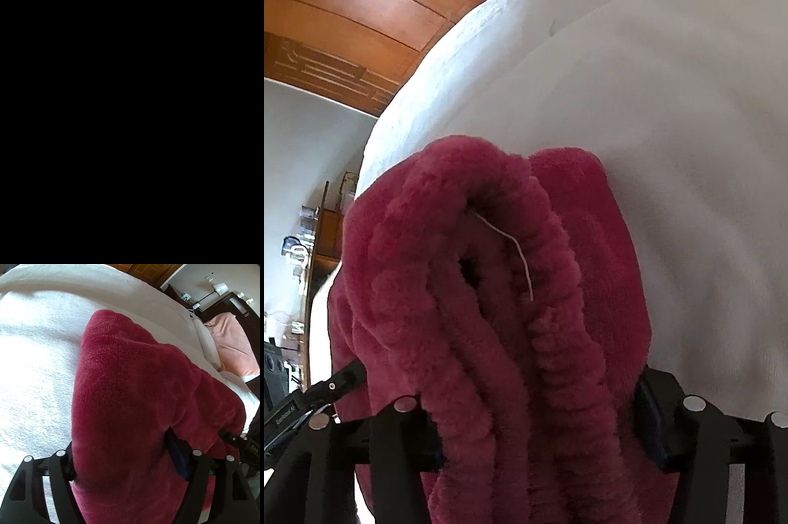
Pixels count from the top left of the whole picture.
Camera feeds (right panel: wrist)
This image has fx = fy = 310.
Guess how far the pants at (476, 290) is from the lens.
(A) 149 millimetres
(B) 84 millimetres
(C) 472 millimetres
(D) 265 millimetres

(B)

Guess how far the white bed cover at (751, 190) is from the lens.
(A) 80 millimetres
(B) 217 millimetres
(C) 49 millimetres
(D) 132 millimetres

(A)

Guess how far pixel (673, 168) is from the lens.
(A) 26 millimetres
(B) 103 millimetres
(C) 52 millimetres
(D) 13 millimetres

(B)

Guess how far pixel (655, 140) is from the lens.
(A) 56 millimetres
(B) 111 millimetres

(B)

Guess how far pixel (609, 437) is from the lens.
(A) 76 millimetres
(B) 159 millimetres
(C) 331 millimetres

(A)

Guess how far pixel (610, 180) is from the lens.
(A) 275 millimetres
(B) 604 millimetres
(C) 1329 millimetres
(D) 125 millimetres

(D)

